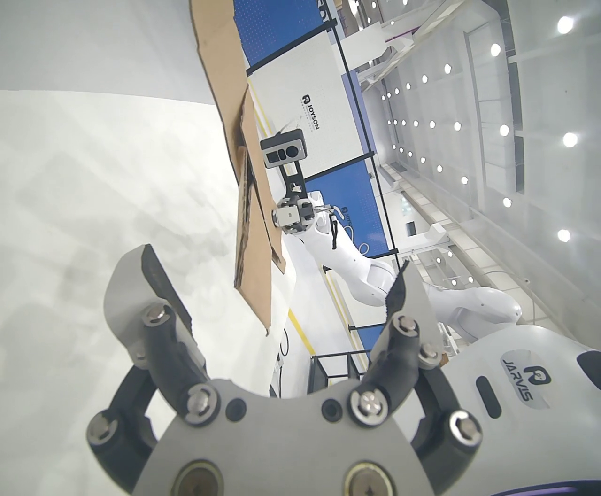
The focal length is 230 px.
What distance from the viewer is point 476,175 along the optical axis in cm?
461.3

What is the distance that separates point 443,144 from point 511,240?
2700 mm

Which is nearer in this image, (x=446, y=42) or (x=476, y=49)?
(x=476, y=49)

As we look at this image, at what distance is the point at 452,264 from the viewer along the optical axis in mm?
5248

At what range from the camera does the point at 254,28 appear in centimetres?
237.9

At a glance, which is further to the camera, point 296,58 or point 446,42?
point 446,42

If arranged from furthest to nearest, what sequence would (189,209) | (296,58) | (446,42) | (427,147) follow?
(427,147) → (446,42) → (296,58) → (189,209)

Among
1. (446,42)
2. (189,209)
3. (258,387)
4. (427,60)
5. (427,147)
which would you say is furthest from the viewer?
(427,147)

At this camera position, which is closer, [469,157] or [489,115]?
[489,115]

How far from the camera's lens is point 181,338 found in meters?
0.072

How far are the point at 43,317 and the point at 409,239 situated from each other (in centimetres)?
654.1

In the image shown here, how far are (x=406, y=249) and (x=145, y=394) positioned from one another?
6457mm

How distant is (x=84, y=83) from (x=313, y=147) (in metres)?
2.405

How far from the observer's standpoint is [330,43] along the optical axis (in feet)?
7.556

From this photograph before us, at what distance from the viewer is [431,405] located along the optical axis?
0.230 feet

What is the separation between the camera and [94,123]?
0.261 metres

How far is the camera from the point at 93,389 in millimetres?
199

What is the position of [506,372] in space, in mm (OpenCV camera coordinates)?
(349, 191, 328)

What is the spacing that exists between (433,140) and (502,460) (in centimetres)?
706.1

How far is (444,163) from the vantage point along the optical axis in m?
5.452

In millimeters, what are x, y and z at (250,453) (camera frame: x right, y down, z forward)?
(-8, 45, 48)

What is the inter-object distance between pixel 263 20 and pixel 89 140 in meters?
3.187

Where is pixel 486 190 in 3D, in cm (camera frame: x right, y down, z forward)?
(417.8, -129.5, 449.6)
